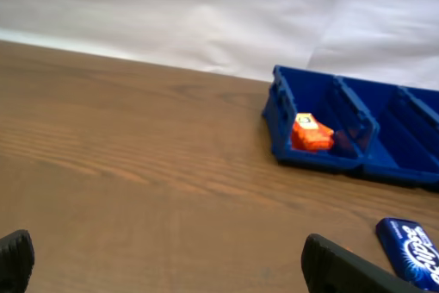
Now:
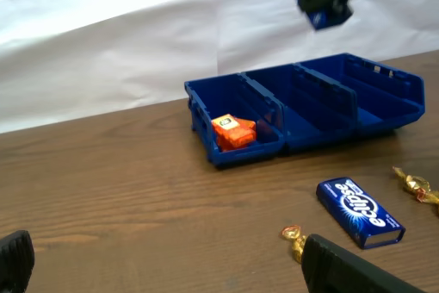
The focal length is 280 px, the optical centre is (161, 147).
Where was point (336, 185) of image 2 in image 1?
[403, 227]
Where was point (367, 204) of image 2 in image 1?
[433, 259]
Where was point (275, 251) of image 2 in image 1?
hidden
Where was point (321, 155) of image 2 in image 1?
[391, 191]
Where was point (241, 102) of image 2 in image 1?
[326, 107]
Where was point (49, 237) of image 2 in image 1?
[104, 165]
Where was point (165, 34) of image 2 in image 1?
[272, 8]
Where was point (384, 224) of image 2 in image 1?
out of view
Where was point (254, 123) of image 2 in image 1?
[332, 132]
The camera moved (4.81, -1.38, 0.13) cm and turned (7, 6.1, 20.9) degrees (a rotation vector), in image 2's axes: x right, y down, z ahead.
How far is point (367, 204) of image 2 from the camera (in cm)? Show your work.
Same point in image 1: (433, 259)
Lens distortion: small
Corrected for the turn = (433, 259) rotated by (-7, -6.1, -20.9) degrees = (414, 192)
Disparity in x = 414 − 367 = 47 px
Pixels from centre = 414 − 161 = 253 px
Depth = (focal length × move right − pixels from centre × move ahead) / disparity = (280 × 4.81 − 253 × 0.13) / 47 = (1346.8 − 32.89) / 47 = 1313.91 / 47 = 28.0 cm
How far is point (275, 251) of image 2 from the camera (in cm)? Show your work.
Same point in image 1: hidden, so can't triangulate
Depth by eye ≈ 27.6 cm
